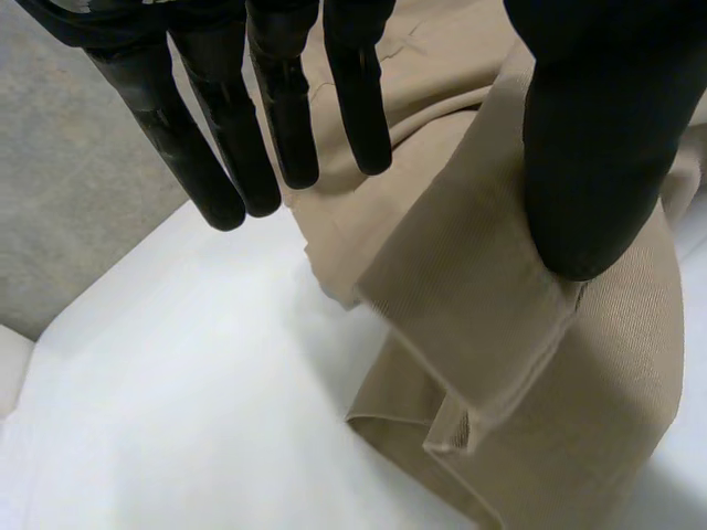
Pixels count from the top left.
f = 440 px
[INFO] camera depth of pixel x=140, y=200: 0.601 m.
[INFO] pixel x=328, y=435 depth value: 0.220 m.
[INFO] pixel x=103, y=256 range from camera: 0.607 m.
[INFO] straight-line distance pixel x=108, y=137 to pixel x=328, y=435: 0.510 m.
